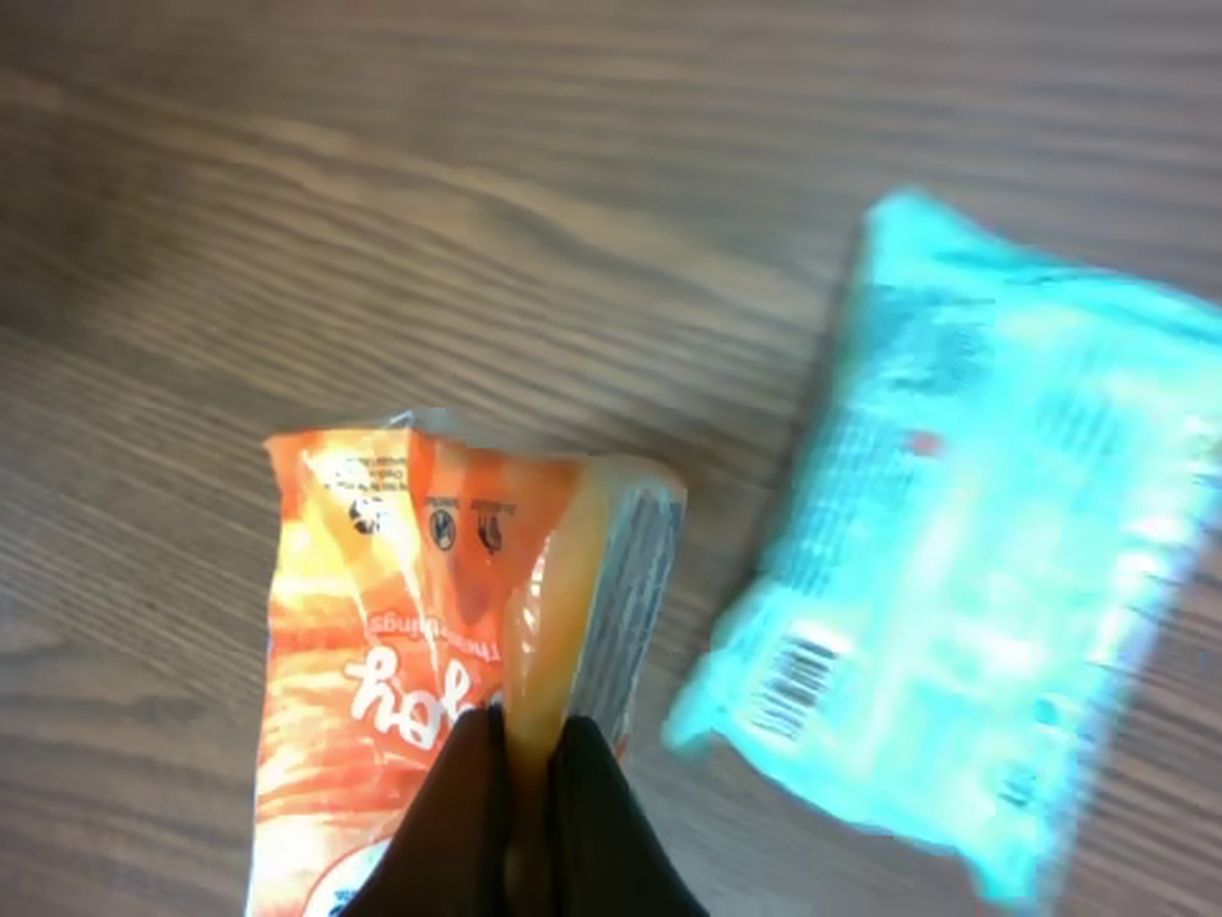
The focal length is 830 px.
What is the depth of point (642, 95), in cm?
20.5
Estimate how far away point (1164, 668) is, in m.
0.175
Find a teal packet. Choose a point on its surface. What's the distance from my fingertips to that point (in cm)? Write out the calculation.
Where the fingertips would meet: pixel (538, 758), depth: about 9.5 cm
Teal packet: pixel (1024, 462), depth: about 16.1 cm
Ahead = object depth - fingertip depth = 16.1 - 9.5 = 6.6 cm
Right of the fingertips: about 9.5 cm
Down from the fingertips: about -3.3 cm
Straight-line distance = sqrt(ahead^2 + right^2 + down^2) = sqrt(6.6^2 + 9.5^2 + (-3.3)^2) = 12.0 cm
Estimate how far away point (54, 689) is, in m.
0.252
